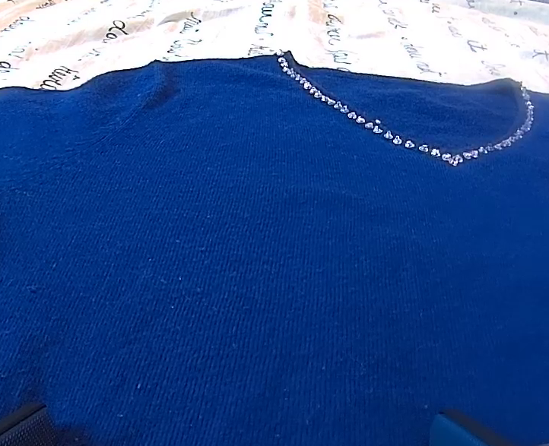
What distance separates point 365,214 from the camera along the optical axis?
232 mm

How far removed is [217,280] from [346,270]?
0.046 metres

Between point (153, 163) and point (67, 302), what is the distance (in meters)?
0.100

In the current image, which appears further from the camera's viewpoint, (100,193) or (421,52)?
(421,52)

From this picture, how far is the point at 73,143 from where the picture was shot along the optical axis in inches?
10.83

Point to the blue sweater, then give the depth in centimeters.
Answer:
(252, 257), 20.3 centimeters

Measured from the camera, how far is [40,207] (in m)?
0.222

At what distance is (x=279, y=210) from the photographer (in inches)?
9.10

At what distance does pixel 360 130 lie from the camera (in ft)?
0.999

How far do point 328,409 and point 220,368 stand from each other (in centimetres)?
3.3

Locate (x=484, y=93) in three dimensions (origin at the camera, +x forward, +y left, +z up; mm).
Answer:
(380, -151, 95)

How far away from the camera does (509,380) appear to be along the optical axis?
0.160 metres

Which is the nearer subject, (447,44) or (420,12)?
(447,44)

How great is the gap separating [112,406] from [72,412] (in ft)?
0.037

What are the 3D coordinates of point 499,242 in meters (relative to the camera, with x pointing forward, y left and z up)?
(0.223, -0.093, -0.007)

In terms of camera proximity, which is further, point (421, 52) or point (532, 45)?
point (532, 45)

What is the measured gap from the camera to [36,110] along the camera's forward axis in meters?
0.304

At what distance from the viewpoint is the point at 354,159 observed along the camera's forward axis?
0.901 ft
